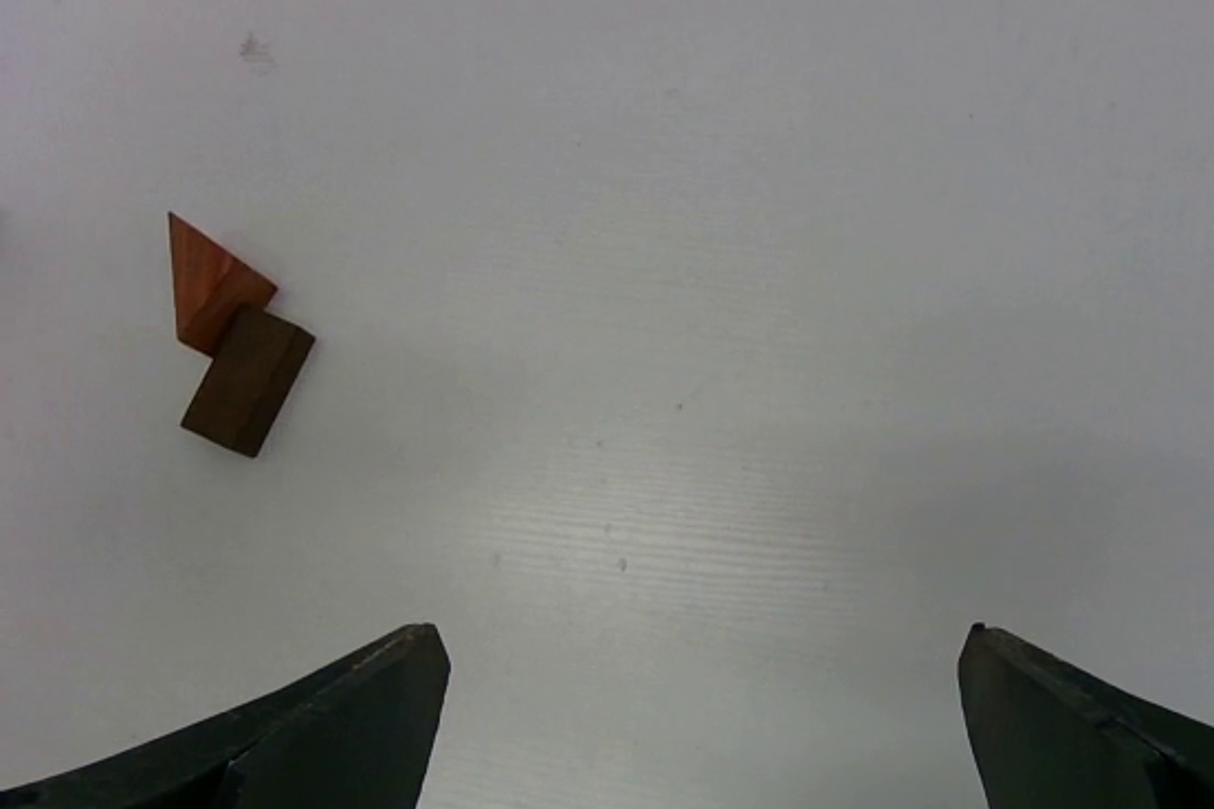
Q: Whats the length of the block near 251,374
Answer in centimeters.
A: about 5.8 centimeters
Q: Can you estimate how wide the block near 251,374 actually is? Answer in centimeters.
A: about 3.2 centimeters
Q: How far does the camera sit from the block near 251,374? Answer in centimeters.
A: about 36.2 centimeters
